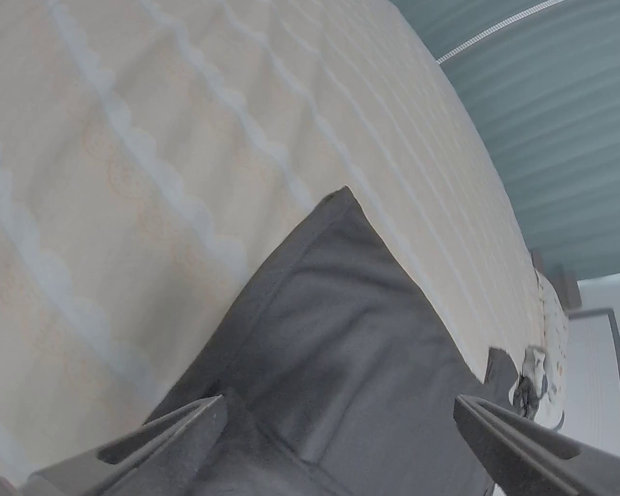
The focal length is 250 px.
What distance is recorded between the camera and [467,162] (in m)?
0.549

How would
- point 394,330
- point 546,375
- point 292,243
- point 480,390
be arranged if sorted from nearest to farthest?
point 292,243
point 394,330
point 480,390
point 546,375

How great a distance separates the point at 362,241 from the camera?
20.0 centimetres

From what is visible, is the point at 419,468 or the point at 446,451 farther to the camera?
the point at 446,451

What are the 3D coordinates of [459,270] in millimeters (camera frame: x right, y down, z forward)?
(223, 30, 332)

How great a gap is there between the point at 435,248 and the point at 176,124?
30.1cm

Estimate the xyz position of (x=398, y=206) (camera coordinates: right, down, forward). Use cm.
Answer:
(9.7, -4.8, 26.6)

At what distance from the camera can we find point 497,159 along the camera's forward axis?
1138 millimetres

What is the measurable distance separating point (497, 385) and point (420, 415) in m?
0.271

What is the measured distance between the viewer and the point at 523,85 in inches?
33.32

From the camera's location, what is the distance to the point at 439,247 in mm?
305

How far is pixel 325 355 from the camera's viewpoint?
0.153m

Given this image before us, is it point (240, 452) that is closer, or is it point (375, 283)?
point (240, 452)

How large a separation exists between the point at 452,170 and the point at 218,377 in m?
0.516

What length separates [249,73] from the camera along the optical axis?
0.189 metres

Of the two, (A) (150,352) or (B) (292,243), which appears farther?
(B) (292,243)

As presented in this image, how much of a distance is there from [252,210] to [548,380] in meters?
0.841

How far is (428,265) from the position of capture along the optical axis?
27.6 centimetres

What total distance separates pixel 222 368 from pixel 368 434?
0.125 metres

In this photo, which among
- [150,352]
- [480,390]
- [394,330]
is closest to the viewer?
[150,352]

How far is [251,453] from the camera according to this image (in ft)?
0.353

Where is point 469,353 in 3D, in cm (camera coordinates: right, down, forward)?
(23.1, 15.0, 29.5)

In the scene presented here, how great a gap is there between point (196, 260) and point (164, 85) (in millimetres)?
125
